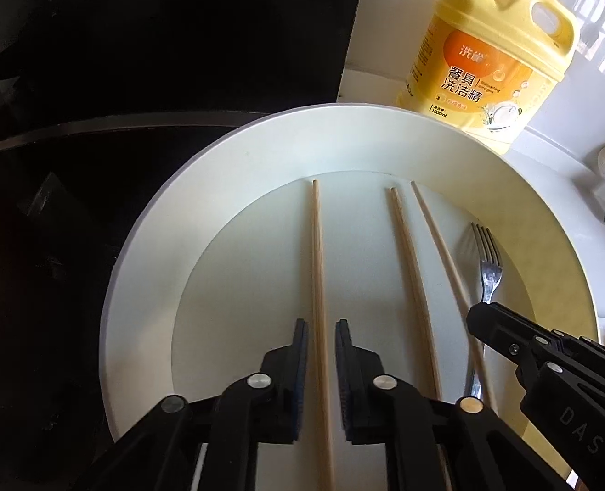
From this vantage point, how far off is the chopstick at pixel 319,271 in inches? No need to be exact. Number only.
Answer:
7
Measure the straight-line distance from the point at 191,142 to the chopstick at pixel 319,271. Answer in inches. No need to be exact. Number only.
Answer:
7
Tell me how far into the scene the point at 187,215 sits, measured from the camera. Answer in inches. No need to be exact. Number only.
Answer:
6
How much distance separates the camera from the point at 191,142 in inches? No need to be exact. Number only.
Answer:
10
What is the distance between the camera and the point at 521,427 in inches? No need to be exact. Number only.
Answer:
5
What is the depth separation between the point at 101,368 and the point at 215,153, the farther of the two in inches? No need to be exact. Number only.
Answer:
2
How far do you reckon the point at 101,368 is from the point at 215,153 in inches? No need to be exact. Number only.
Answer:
4
